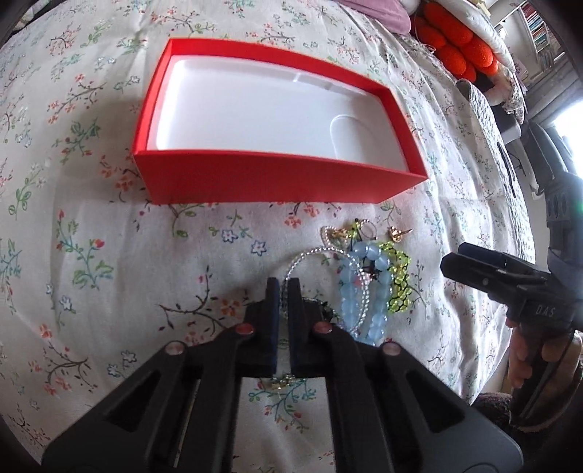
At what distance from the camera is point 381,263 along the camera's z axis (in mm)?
157

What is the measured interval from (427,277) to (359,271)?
0.293ft

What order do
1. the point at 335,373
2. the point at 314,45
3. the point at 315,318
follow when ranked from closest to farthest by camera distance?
the point at 335,373 < the point at 315,318 < the point at 314,45

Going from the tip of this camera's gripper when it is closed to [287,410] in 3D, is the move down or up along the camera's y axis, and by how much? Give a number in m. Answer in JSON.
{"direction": "down", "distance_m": 0.083}

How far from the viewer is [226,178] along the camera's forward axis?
0.342 feet

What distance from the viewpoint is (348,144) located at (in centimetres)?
14.3

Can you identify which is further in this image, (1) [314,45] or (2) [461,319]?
(1) [314,45]

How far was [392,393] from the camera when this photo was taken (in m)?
0.046

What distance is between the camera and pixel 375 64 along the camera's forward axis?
25.1 centimetres

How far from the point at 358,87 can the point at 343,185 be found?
0.098 m

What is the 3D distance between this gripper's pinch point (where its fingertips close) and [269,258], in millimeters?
19

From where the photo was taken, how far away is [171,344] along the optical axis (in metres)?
0.065

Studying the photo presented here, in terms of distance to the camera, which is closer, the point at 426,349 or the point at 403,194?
the point at 426,349

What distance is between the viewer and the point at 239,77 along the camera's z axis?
0.391 ft

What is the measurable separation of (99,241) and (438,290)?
0.290 m

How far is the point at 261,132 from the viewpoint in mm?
117

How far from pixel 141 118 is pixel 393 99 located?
7.30 inches

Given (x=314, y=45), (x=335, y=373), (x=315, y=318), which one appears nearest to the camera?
(x=335, y=373)

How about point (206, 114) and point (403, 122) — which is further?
point (403, 122)

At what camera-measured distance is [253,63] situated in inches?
4.73

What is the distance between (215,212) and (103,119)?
11.6 cm

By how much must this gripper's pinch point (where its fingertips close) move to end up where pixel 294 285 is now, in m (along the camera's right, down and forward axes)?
(0.007, -0.005, -0.016)

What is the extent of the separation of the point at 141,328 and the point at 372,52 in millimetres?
424

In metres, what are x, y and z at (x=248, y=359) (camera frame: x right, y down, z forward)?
(-0.011, 0.044, 0.066)

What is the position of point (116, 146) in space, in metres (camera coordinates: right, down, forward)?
(-0.111, -0.055, 0.112)

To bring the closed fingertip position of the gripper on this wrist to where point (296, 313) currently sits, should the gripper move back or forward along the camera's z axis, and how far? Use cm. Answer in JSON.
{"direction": "back", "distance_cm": 4.1}

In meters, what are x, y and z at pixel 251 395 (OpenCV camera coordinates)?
(-0.018, 0.100, 0.107)
